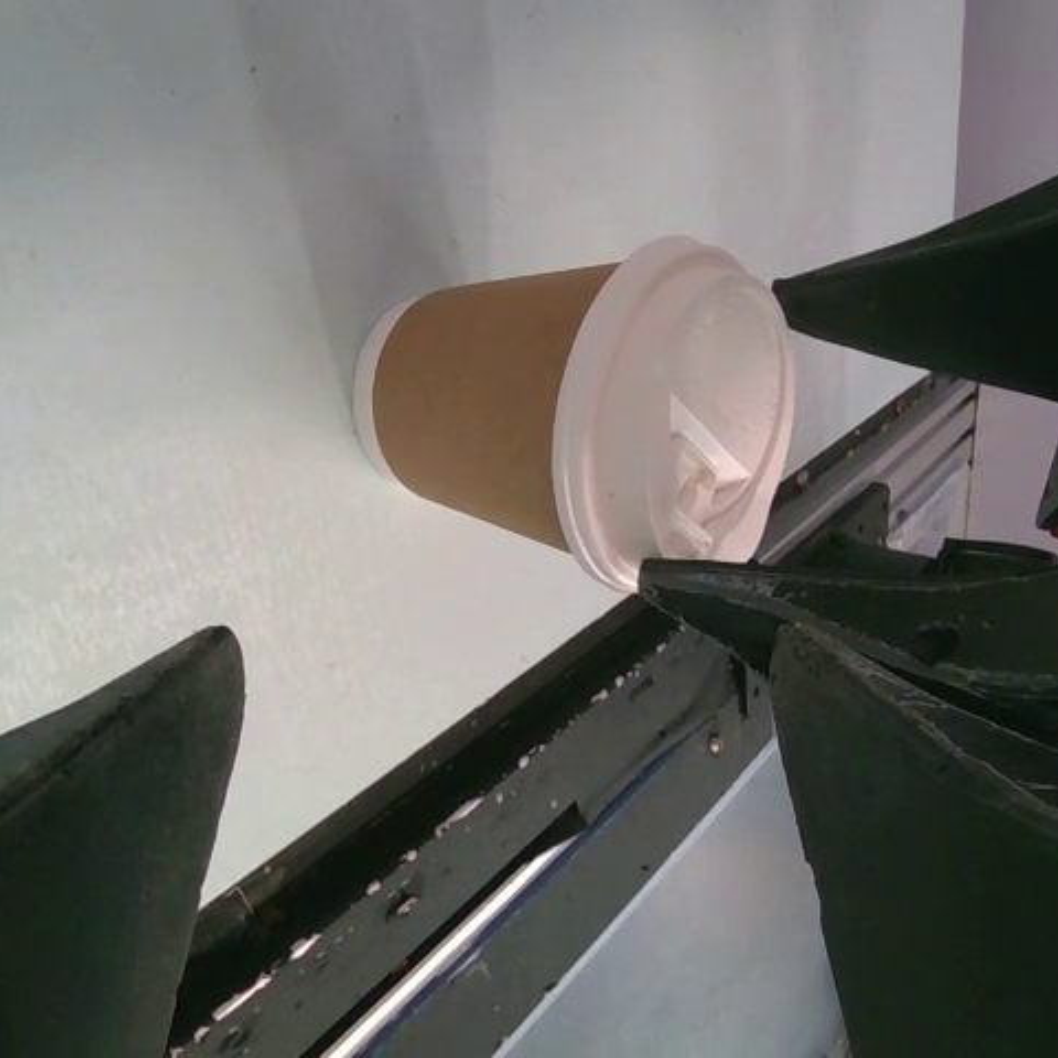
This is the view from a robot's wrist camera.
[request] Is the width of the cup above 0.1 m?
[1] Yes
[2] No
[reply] [2]
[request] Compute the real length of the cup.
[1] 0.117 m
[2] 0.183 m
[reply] [1]
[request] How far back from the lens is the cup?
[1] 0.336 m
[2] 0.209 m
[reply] [2]
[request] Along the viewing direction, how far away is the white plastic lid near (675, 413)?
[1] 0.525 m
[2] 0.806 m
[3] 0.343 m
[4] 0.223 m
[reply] [4]
